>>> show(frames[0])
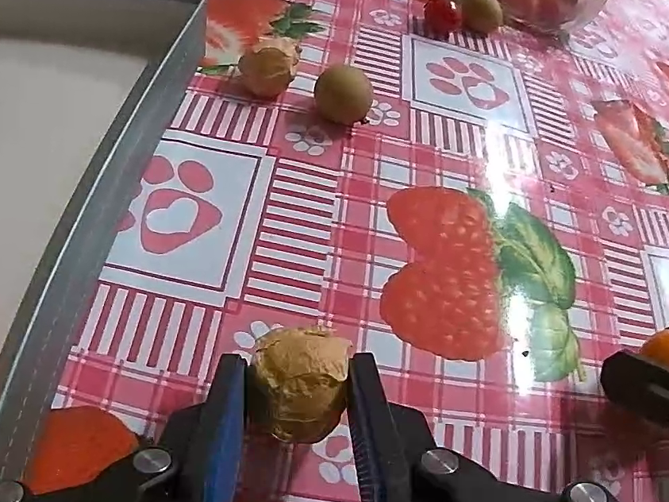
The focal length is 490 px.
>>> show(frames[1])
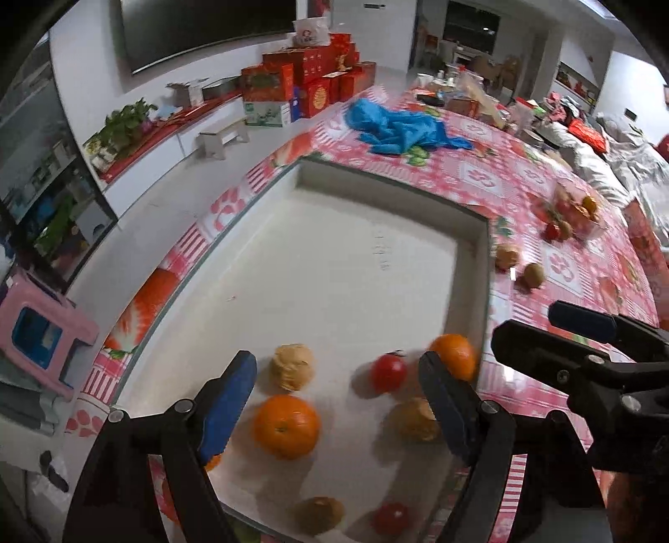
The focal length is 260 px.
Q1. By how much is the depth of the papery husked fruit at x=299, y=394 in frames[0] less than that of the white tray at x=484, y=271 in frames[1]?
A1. 8.4 cm

